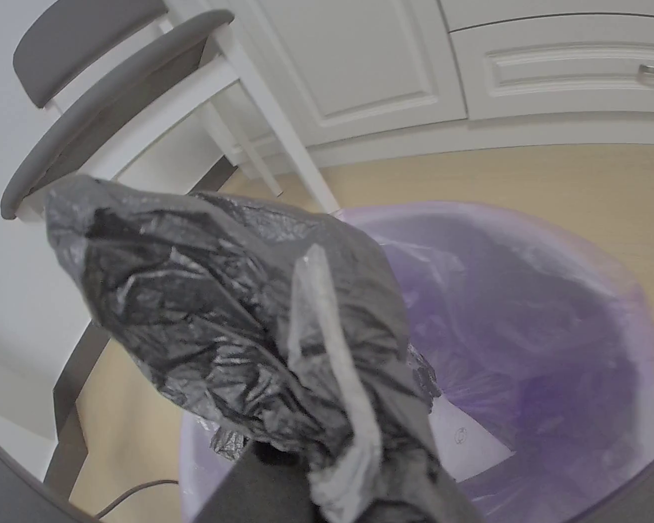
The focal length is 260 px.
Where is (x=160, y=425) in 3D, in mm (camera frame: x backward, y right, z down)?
(-429, -336, 342)

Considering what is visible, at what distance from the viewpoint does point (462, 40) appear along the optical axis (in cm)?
31.3

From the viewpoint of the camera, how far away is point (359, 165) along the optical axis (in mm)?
666

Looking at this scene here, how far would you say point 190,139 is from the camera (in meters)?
0.932

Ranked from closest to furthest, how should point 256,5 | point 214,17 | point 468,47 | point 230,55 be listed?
1. point 214,17
2. point 230,55
3. point 468,47
4. point 256,5

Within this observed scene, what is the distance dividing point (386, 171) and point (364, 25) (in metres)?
0.330

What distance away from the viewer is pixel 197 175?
0.988 meters

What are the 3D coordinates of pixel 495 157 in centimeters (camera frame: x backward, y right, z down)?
(-45.7, 35.8, -21.2)

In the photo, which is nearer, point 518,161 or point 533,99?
point 533,99

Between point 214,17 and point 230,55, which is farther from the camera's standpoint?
point 230,55

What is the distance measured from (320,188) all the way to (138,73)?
0.989 feet

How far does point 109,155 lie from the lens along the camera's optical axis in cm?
22.8

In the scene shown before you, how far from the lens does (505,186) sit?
15.99 inches

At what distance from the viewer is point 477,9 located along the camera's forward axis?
259mm

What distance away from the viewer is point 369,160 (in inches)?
25.67

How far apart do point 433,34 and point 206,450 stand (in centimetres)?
59.5

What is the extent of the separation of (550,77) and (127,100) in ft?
2.116

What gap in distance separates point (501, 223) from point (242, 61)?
1.097ft

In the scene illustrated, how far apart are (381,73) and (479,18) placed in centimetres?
21.4

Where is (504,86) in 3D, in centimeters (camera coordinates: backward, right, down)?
(-34.6, 32.5, -30.9)

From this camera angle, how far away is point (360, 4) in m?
0.324

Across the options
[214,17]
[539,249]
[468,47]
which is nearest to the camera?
[539,249]

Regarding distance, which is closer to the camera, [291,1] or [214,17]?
[214,17]
